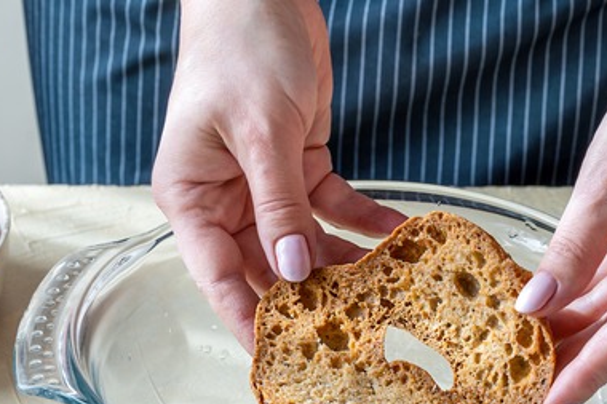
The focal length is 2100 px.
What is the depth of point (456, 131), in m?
1.09
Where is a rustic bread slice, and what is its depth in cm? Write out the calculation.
Pixel: (400, 395)
Opposite edges: (253, 385), (543, 321)
Span in the image = √((543 − 253)² + (385 − 321)²) = 297 px
Real span ≈ 11.7 cm
Distance = focal length × real span ÷ span in the image = 2100 × 11.7 ÷ 297 = 82.7 cm
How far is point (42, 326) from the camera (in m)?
0.80
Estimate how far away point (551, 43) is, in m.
1.06
